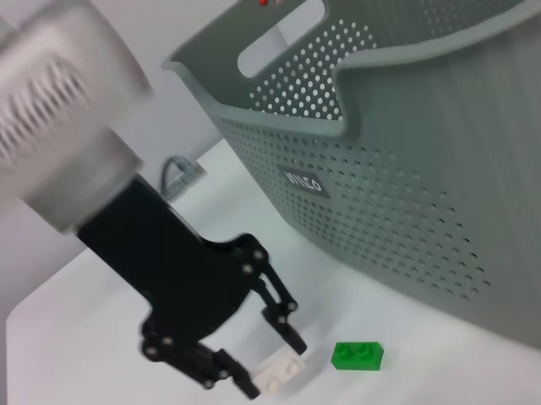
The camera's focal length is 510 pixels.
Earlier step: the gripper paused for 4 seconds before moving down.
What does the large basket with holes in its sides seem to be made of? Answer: Moulded plastic
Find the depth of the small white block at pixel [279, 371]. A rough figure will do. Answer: 33 cm
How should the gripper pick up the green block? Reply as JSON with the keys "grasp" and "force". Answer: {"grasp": "close the fingers on two opposite sides of the block", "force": "gentle but firm"}
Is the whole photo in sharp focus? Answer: No, the part of the gripper nearest the camera is blurry.
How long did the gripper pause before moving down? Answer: 4 seconds
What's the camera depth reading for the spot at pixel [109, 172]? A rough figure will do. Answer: 24 cm
